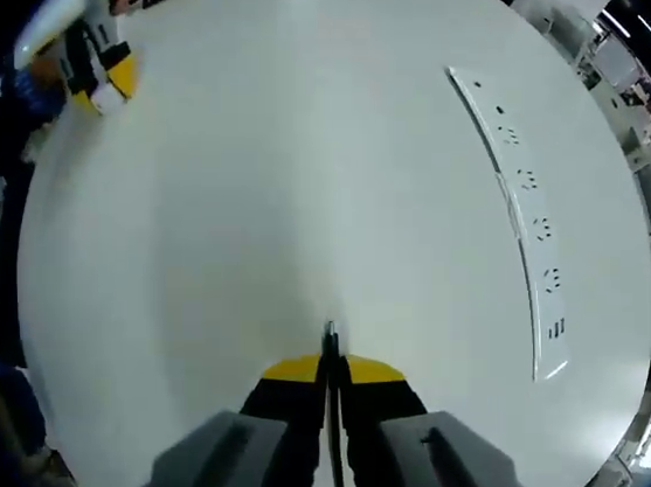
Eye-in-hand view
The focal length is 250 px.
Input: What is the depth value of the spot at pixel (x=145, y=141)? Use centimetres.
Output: 15.2 cm
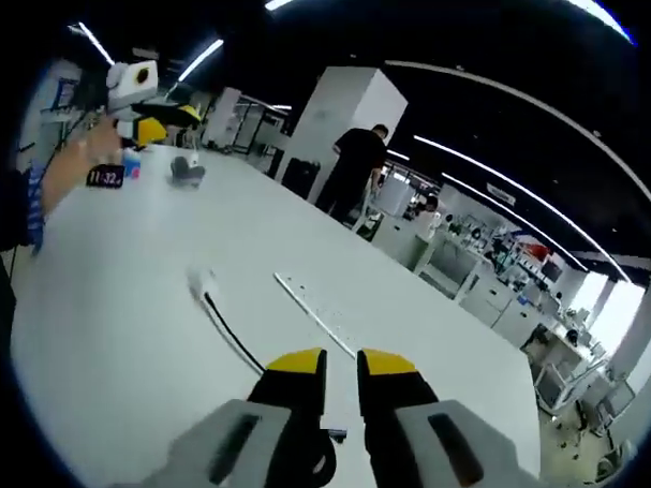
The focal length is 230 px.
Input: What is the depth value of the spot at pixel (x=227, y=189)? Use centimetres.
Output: 94.8 cm
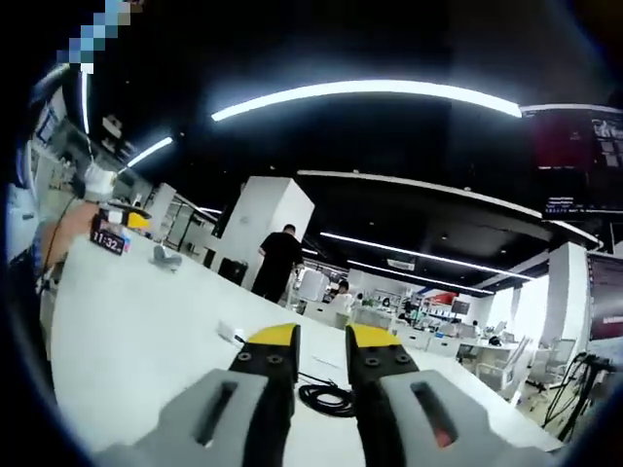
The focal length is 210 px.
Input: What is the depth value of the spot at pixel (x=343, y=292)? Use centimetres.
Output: 396.7 cm
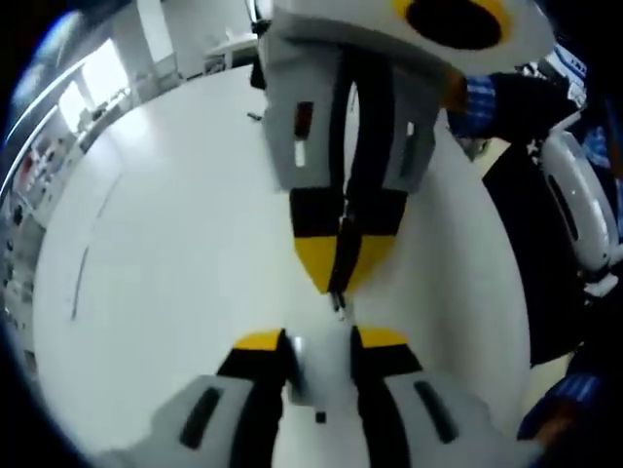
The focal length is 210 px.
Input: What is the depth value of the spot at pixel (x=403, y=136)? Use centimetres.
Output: 8.0 cm
